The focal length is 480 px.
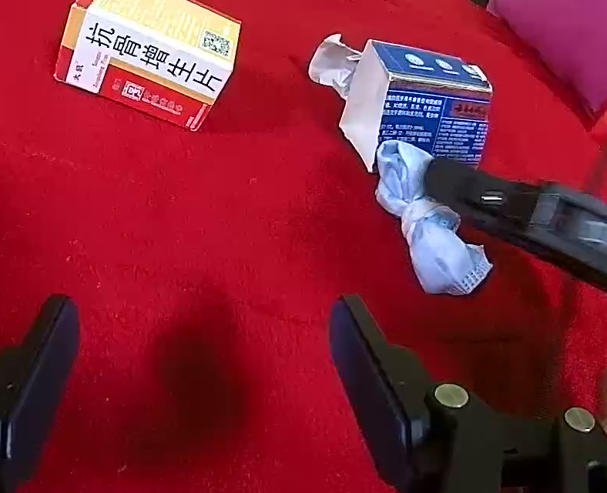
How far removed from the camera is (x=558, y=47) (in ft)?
1.829

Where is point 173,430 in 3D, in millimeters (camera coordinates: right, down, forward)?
(-40, 63, 145)

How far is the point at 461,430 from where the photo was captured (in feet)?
0.250

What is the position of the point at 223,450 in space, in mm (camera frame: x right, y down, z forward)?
(-24, 70, 149)

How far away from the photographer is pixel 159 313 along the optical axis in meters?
0.166

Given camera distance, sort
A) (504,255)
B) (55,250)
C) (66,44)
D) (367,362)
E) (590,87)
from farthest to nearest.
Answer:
1. (590,87)
2. (504,255)
3. (66,44)
4. (55,250)
5. (367,362)

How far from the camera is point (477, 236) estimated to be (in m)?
0.267

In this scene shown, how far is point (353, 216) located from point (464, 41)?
1.103 ft

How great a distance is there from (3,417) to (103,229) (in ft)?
0.395

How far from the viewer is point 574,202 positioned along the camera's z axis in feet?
0.430

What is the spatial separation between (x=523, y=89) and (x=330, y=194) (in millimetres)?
328

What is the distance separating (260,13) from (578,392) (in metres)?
0.341

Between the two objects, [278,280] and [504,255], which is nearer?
[278,280]

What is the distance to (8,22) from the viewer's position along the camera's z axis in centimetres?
21.9

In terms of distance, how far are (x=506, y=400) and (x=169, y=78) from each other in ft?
0.734

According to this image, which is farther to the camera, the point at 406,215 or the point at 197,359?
the point at 406,215

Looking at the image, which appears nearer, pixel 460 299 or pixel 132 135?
pixel 132 135

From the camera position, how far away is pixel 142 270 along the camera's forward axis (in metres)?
0.173

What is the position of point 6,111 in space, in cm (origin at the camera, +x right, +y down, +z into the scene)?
(-13.8, -6.2, 18.4)

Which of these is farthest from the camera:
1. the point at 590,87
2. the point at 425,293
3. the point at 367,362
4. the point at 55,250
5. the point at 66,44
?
the point at 590,87

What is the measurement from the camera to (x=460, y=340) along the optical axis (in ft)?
0.713

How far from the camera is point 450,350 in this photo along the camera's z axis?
0.212m

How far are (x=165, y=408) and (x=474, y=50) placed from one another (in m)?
0.463
